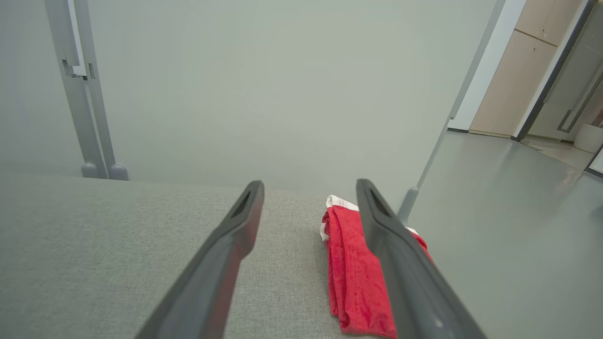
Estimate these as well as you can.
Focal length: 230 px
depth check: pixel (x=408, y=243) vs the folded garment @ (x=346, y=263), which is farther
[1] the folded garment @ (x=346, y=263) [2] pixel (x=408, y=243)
1
